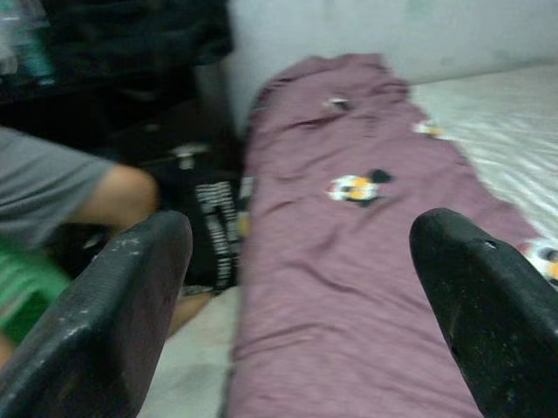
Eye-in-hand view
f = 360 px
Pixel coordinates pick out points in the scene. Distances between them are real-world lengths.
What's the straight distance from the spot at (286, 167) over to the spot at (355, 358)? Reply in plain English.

The spot at (355, 358) lies at a distance from the spot at (286, 167) of about 49.9 centimetres.

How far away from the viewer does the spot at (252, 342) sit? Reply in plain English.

The range from the camera to the spot at (252, 342) is 46.6 centimetres.

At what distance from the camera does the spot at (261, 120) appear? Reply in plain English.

The z-distance from the camera to the spot at (261, 120) is 107.9 centimetres.

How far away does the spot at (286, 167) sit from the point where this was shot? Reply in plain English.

The camera depth at the spot at (286, 167) is 82.1 centimetres.

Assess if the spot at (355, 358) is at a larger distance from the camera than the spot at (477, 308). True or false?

True

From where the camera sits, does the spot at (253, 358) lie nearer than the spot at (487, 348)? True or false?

False

